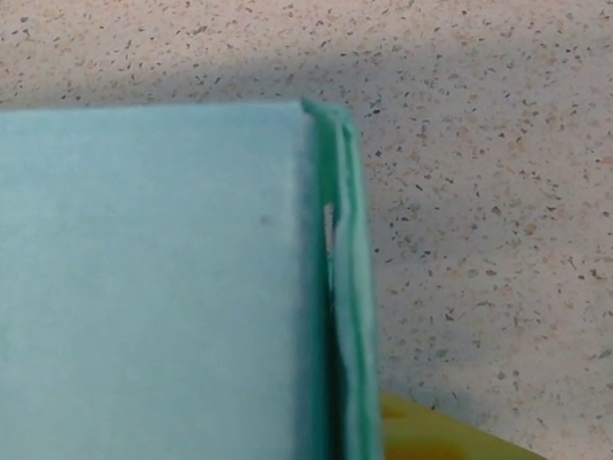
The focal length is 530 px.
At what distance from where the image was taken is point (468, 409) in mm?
174

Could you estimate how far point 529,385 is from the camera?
0.566ft

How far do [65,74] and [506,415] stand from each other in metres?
0.25

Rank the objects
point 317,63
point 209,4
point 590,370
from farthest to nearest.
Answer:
point 209,4 > point 317,63 > point 590,370

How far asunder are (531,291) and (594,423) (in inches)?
1.79

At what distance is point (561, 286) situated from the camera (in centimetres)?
18.1

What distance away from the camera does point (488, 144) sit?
8.12 inches

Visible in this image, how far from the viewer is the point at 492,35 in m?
0.22

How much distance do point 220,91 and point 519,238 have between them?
0.15 meters

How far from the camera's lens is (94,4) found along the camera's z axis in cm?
28.3

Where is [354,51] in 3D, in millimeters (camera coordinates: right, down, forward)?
(22, -81, 236)

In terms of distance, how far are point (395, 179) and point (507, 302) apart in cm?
6.4

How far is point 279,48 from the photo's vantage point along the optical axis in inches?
9.66

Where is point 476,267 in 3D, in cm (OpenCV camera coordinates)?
(6.2, 1.4, 19.0)

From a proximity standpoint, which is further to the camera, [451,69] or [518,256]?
[451,69]

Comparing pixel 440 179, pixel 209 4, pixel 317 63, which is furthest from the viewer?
pixel 209 4

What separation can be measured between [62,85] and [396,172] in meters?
0.18

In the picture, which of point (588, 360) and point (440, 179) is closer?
point (588, 360)

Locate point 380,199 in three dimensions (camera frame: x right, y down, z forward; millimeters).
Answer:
(29, -12, 208)

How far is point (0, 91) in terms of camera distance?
0.897 feet

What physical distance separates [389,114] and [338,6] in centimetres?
6.7

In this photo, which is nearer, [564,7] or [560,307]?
[560,307]

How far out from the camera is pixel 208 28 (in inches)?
10.20
